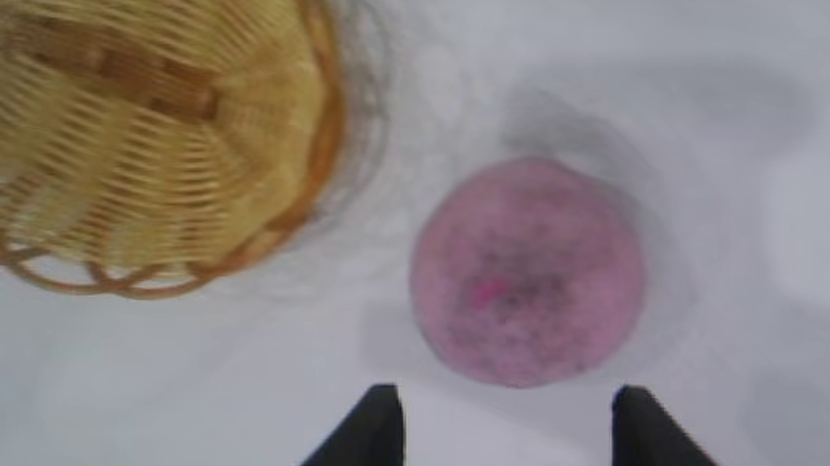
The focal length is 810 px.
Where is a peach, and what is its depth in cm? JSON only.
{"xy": [528, 272], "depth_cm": 19.0}
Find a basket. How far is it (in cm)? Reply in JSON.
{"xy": [152, 92], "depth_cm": 24.3}
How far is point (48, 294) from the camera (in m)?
0.263
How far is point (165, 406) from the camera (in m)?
0.259
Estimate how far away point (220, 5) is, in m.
0.230
